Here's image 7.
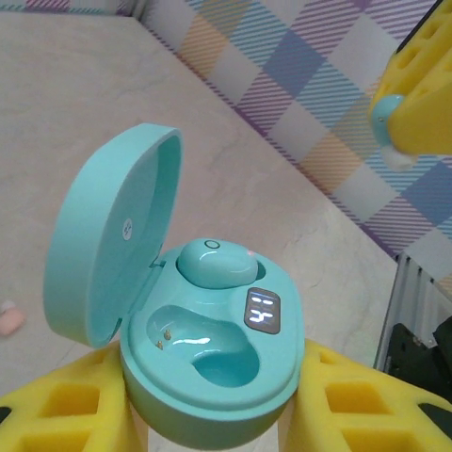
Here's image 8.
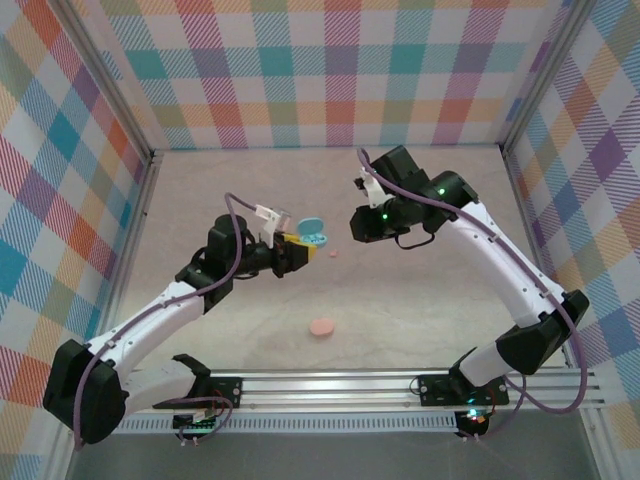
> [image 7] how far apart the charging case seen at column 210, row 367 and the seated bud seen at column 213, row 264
approx 2.6 centimeters
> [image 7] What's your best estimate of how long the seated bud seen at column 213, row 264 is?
It's about 2.1 centimeters long.
